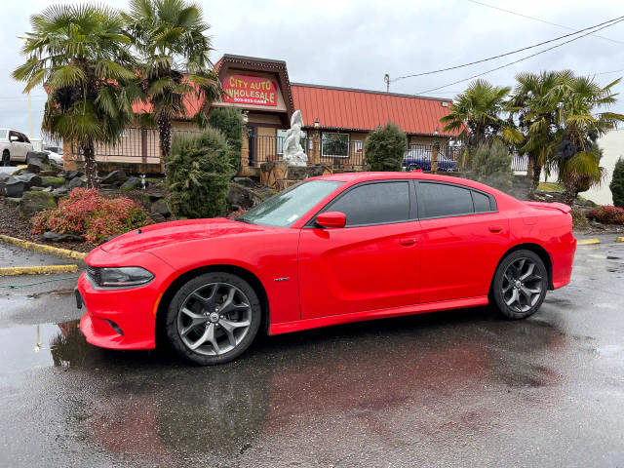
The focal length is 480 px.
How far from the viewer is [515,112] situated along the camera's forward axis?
17.2 m

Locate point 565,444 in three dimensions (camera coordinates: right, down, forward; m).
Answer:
(1.43, 1.18, 2.68)

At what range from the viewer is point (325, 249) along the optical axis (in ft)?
12.9

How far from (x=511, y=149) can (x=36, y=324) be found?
54.5 feet

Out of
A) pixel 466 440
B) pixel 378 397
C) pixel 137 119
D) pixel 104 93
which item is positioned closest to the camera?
pixel 466 440

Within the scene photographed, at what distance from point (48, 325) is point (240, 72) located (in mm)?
18841

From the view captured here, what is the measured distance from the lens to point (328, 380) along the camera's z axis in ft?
11.5

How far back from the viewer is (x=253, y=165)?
723 inches

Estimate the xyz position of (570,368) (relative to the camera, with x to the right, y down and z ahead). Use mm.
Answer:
(2063, 1068, 3791)

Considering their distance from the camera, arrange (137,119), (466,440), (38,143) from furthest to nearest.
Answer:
(38,143) → (137,119) → (466,440)

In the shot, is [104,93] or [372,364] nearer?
[372,364]

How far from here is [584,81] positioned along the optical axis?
15.5 meters

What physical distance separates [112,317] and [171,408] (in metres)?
0.83

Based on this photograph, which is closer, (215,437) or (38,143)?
(215,437)

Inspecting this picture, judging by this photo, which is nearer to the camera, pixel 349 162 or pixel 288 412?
pixel 288 412

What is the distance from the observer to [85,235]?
29.6 ft

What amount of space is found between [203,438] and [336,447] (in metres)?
0.76

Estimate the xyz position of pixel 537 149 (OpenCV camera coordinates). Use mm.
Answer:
(7552, -2822, 15914)

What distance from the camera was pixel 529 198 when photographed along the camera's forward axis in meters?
16.7

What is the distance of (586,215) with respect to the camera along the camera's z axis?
16.9m

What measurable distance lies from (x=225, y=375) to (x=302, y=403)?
68cm

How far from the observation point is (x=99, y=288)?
3545mm

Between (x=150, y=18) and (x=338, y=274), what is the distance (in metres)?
10.6
